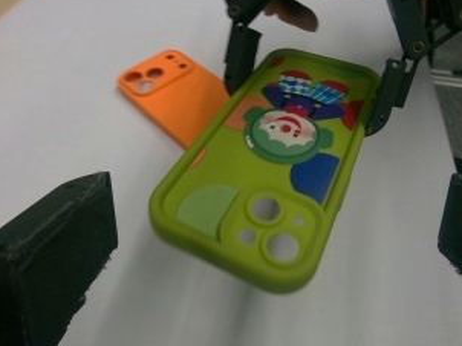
the green phone case located at [271, 166]_width: 74 mm.
front-most of the green phone case located at [271, 166], the orange phone case located at [173, 94]: The green phone case.
